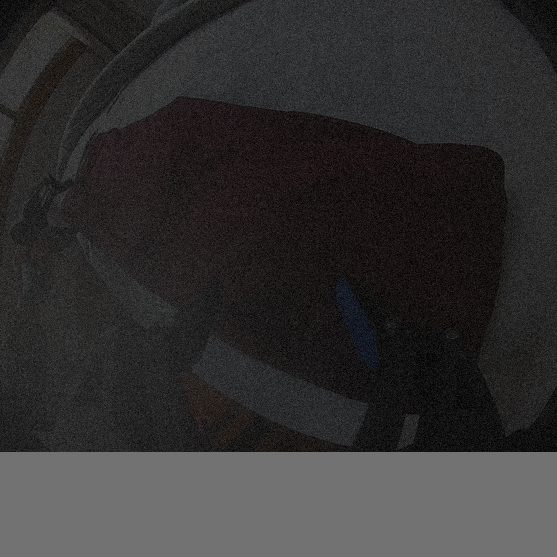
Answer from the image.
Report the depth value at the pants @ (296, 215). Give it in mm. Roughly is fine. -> 138 mm
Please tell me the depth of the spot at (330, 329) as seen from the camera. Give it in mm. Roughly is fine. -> 123 mm
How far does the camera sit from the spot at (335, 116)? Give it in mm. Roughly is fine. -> 174 mm
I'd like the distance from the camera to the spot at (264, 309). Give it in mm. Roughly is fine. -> 136 mm
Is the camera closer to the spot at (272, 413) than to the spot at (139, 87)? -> yes
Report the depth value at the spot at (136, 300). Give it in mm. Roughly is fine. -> 209 mm
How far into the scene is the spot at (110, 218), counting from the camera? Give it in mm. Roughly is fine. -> 223 mm
